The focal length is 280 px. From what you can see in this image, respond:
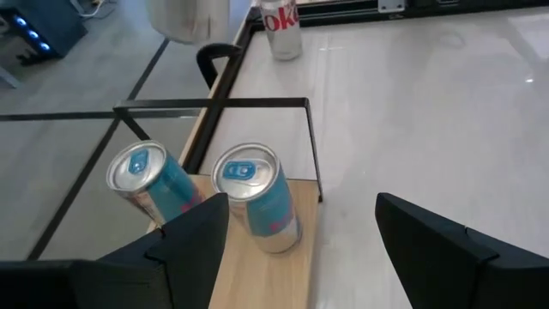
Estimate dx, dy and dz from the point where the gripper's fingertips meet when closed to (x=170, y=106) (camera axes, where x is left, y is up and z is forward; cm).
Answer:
(11.5, 6.9, 16.2)

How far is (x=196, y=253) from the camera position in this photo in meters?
0.075

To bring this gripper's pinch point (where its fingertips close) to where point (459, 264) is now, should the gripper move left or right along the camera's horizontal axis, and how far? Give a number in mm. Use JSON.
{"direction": "right", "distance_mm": 33}

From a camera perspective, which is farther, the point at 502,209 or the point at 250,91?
the point at 250,91

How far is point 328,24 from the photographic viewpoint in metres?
0.623

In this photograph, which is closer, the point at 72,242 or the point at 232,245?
the point at 232,245

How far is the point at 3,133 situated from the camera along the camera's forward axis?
2.019m

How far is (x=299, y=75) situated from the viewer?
54.4 cm

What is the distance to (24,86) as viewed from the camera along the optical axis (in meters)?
2.300

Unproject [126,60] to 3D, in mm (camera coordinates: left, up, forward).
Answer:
(1223, 788, 2241)

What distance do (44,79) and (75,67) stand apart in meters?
0.278

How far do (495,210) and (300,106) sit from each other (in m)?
0.275

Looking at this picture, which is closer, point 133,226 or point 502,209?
point 502,209

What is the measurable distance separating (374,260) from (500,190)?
0.181m

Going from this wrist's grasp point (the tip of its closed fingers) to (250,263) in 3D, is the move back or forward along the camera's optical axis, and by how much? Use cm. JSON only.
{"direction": "forward", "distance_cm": 18.6}

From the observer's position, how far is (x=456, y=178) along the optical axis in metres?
0.358

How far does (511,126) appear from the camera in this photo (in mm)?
386

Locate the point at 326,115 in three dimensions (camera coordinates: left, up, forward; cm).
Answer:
(-8.3, 7.1, 46.9)

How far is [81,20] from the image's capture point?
8.907 feet

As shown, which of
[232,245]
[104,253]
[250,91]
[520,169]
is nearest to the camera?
[232,245]

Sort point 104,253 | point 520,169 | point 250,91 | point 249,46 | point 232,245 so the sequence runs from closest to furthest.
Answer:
point 232,245
point 520,169
point 250,91
point 249,46
point 104,253

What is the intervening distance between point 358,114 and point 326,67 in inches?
5.50

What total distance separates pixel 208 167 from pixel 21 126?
238.2 centimetres

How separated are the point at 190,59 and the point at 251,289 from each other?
7.017ft

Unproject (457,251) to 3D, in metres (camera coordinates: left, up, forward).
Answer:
(-0.043, -0.022, 0.065)

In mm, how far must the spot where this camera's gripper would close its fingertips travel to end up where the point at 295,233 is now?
175

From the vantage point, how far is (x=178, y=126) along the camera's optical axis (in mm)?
1710
